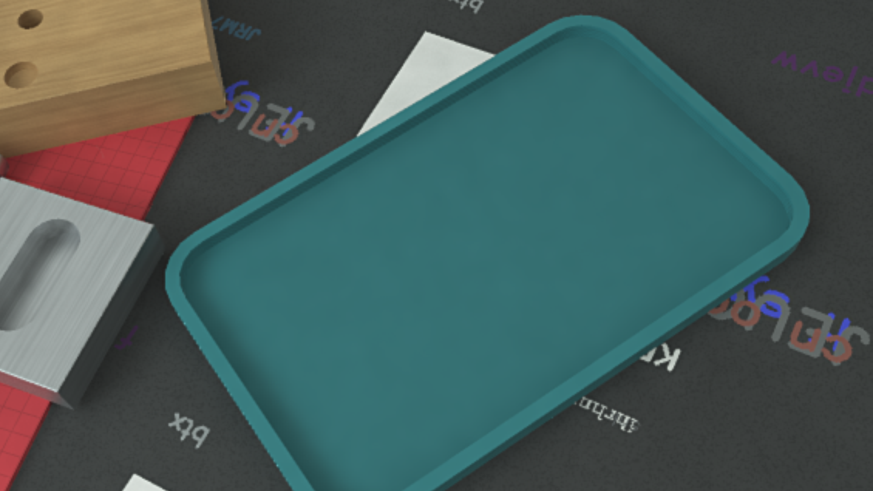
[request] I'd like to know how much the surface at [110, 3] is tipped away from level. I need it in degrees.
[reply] 0
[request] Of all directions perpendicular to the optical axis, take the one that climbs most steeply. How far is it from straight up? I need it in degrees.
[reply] 58
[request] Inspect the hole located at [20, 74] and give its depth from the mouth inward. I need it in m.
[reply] 0.005
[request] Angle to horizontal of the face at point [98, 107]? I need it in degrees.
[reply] 90
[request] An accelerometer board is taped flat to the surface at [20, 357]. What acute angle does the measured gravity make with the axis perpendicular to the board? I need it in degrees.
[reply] 0
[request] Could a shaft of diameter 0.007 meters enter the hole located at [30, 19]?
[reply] yes
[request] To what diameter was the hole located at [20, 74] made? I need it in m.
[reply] 0.018
